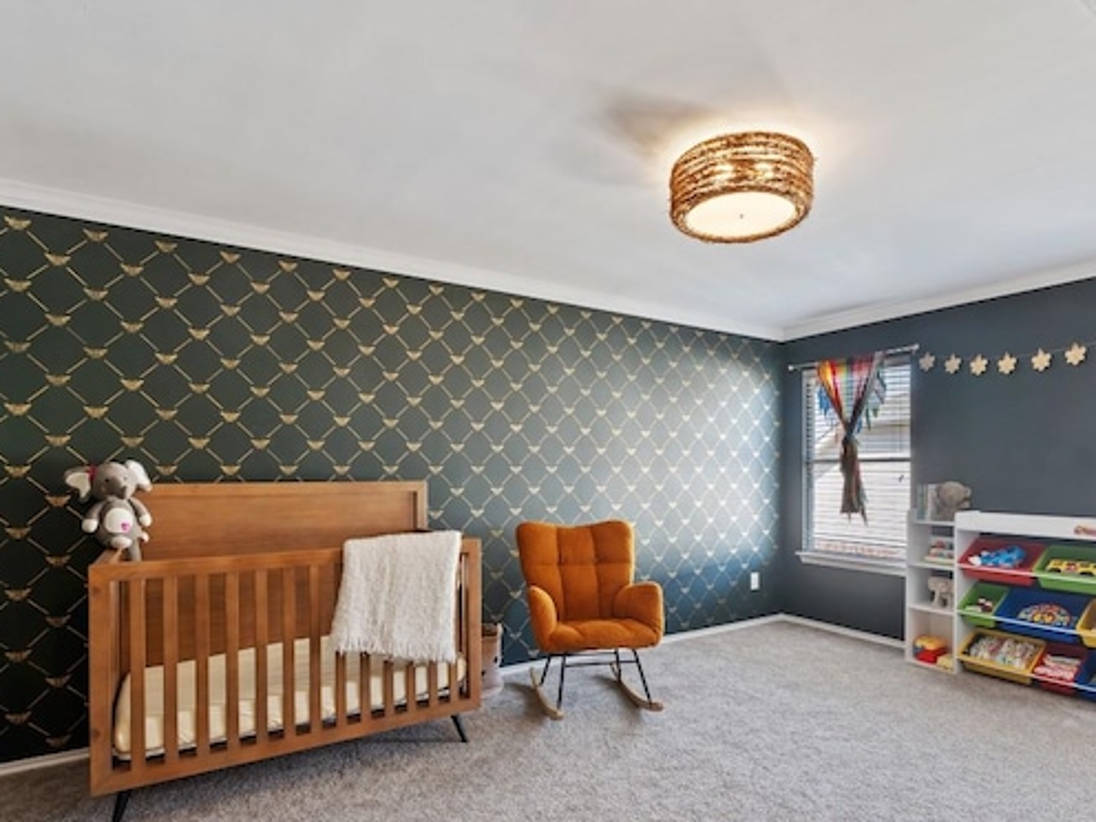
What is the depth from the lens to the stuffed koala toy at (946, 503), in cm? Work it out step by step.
Opposite edges: (925, 497), (971, 497)
Physical span across the line of sight ≈ 27.8 cm
Apparent span = 971 - 925 = 46 px
Focal length ≈ 630 px
Depth = focal length · physical span / apparent span = 630 · 27.8 / 46 = 380.7 cm
